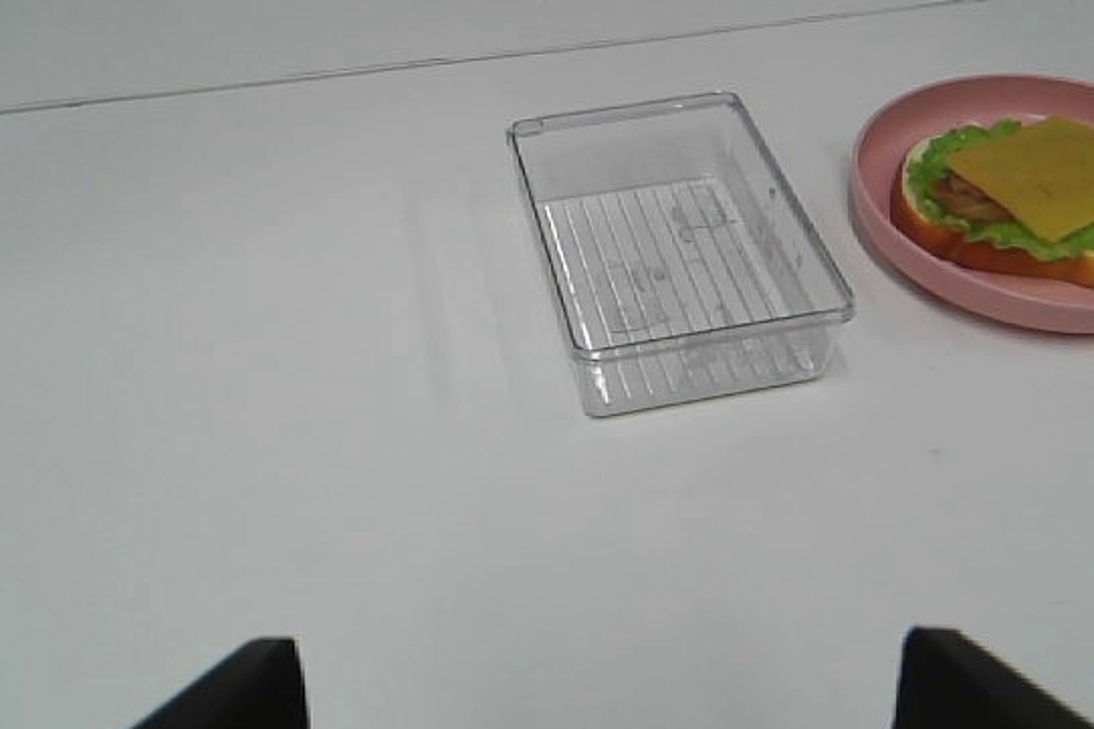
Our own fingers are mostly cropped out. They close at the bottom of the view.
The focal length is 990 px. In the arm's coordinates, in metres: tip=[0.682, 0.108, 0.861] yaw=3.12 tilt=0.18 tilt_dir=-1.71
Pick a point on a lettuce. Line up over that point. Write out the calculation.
Lettuce: pixel (927, 170)
Spot straight below the gripper: (568, 390)
Gap right in the image ≈ 0.169 m
Gap up in the image ≈ 0.098 m
Image right, in the arm's axes = (cos(yaw), sin(yaw)) = (cos(3.12), sin(3.12)) = (-1.000, 0.022)
Image up, in the arm's axes = (-sin(yaw), cos(yaw)) = (-0.022, -1.000)
Move = gap right * image right + gap up * image up = 0.169 * (-1.000, 0.022) + 0.098 * (-0.022, -1.000) = (-0.171, -0.094) m
Target = tip + move = (0.682, 0.108) + (-0.171, -0.094) = (0.511, 0.014) m
Distance to move = sqrt((-0.171)^2 + (-0.094)^2) = 0.195 m
Lined up before moving (within 0.02 m)? 0.195 >= 0.02, so no
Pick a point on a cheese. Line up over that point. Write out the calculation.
Cheese: pixel (1056, 172)
Spot straight below the gripper: (568, 390)
Gap right in the image ≈ 0.223 m
Gap up in the image ≈ 0.097 m
Image right, in the arm's axes = (cos(yaw), sin(yaw)) = (cos(3.12), sin(3.12)) = (-1.000, 0.022)
Image up, in the arm's axes = (-sin(yaw), cos(yaw)) = (-0.022, -1.000)
Move = gap right * image right + gap up * image up = 0.223 * (-1.000, 0.022) + 0.097 * (-0.022, -1.000) = (-0.225, -0.092) m
Target = tip + move = (0.682, 0.108) + (-0.225, -0.092) = (0.457, 0.016) m
Distance to move = sqrt((-0.225)^2 + (-0.092)^2) = 0.243 m
Lined up before moving (within 0.02 m)? 0.243 >= 0.02, so no
